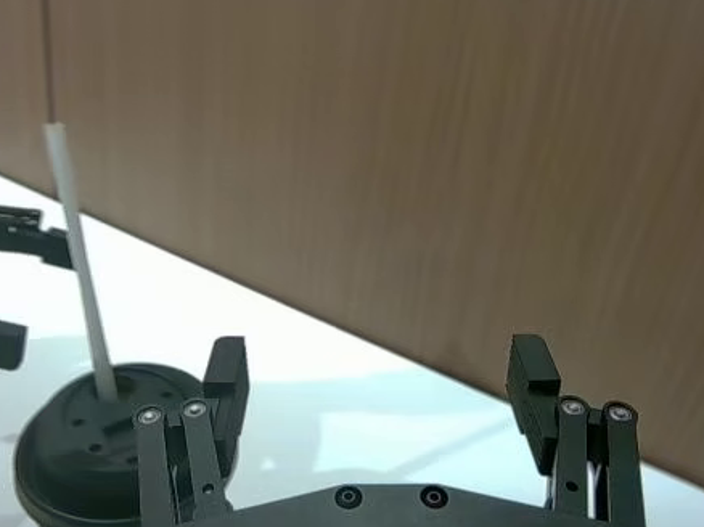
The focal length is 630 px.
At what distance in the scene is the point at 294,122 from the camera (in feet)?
1.675

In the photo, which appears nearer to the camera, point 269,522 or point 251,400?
point 269,522

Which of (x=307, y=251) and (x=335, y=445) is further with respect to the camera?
(x=307, y=251)

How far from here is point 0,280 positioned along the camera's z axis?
0.545m

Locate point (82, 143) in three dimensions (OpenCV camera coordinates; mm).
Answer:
(-295, -131, 676)

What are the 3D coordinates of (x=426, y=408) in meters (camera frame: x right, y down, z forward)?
(0.056, 0.109, 0.484)

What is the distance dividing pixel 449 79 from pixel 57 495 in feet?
1.097

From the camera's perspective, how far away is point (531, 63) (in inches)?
15.46

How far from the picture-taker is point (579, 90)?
0.382m

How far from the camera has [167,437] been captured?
0.493 ft

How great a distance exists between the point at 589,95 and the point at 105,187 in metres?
0.511

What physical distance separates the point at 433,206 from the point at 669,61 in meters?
0.180

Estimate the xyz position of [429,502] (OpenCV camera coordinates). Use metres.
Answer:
(0.015, 0.045, 0.124)

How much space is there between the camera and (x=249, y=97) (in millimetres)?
528

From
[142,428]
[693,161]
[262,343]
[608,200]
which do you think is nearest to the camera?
[142,428]

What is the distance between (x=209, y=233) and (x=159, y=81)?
5.99 inches

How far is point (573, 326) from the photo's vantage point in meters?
0.435

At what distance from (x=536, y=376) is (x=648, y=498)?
34.1 centimetres

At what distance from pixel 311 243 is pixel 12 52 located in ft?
1.440

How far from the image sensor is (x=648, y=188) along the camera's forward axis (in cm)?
37.9

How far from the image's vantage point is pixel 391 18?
435 mm

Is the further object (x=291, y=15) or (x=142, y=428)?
(x=291, y=15)

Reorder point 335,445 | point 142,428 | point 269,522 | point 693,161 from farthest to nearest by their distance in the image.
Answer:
point 335,445 → point 693,161 → point 142,428 → point 269,522
